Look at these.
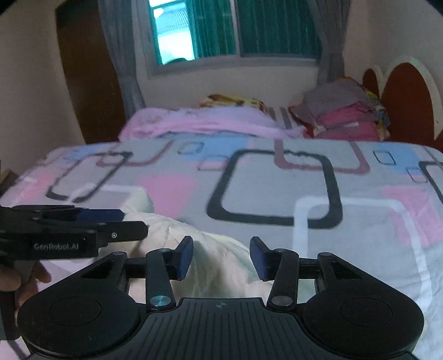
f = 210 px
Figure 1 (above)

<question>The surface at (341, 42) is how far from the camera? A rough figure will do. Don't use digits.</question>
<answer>one hundred seventeen centimetres</answer>
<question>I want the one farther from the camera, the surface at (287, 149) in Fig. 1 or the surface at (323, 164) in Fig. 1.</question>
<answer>the surface at (287, 149) in Fig. 1</answer>
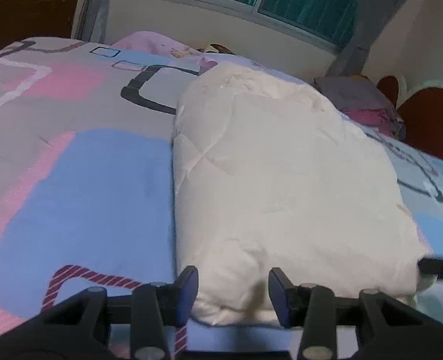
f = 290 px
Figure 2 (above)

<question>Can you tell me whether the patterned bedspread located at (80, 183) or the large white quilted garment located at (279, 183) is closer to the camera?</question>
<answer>the large white quilted garment</answer>
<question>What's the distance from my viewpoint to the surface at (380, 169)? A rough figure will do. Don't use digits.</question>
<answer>twenty-eight centimetres</answer>
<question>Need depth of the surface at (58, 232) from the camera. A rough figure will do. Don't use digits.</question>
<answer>nineteen centimetres</answer>
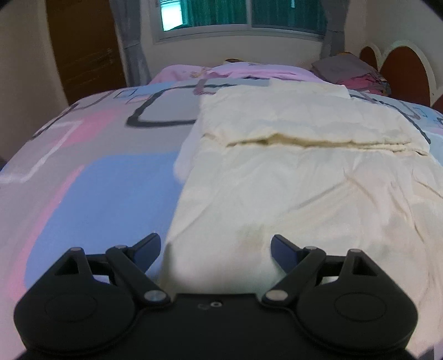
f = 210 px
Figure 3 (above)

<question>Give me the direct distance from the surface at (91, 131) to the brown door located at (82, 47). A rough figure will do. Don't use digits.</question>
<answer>one hundred eighty-eight centimetres</answer>
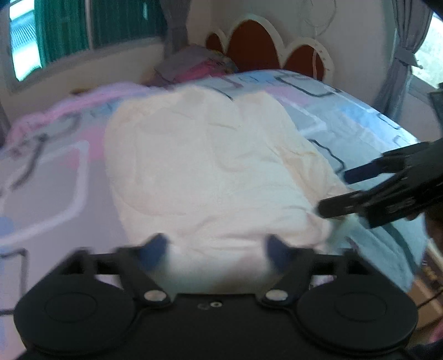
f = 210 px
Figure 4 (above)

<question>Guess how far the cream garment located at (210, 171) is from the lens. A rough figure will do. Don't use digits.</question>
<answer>nineteen centimetres</answer>
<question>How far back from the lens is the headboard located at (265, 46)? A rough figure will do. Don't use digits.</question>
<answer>one hundred twenty centimetres</answer>
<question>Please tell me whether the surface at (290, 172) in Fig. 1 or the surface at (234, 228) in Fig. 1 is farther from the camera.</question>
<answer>the surface at (290, 172) in Fig. 1</answer>
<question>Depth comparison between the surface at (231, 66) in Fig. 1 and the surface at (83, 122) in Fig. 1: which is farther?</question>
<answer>the surface at (83, 122) in Fig. 1</answer>
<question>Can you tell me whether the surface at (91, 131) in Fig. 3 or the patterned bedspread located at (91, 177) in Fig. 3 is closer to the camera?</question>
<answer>the patterned bedspread located at (91, 177) in Fig. 3</answer>
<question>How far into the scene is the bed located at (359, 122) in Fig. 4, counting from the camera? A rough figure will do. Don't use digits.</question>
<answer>fifty-two centimetres</answer>
